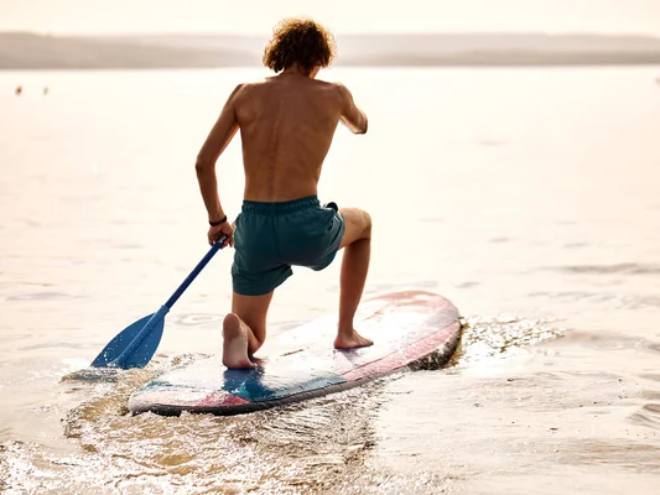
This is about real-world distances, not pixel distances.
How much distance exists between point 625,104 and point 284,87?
63.1 metres

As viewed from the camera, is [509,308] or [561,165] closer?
[509,308]

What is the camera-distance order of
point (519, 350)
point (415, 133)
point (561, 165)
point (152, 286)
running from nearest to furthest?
point (519, 350), point (152, 286), point (561, 165), point (415, 133)

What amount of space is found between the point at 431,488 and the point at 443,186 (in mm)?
19732

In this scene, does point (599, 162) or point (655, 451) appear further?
point (599, 162)

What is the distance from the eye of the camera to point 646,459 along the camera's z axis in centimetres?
793

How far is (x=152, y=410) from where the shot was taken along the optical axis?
862 cm

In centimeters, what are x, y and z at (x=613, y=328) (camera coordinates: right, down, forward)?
(151, 43, 1203)

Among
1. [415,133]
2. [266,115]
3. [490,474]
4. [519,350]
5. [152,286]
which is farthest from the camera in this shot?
[415,133]

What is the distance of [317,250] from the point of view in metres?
9.45

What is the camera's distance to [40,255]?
16.7 m

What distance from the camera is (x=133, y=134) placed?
160 ft

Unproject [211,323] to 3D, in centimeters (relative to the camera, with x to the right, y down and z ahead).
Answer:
(-66, 42, 1252)

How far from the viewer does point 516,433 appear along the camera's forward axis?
8.48 meters

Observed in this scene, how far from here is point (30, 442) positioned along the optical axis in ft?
27.3

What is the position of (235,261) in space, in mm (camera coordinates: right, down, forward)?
(-399, 60, 9566)

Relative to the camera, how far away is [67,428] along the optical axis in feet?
28.2

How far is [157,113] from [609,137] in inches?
1101

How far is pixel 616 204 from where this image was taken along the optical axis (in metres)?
22.4

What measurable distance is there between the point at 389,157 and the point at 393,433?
28.1 m

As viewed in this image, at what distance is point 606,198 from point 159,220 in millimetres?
5318

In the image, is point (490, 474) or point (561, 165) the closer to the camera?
point (490, 474)

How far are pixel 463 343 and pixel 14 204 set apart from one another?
472 inches
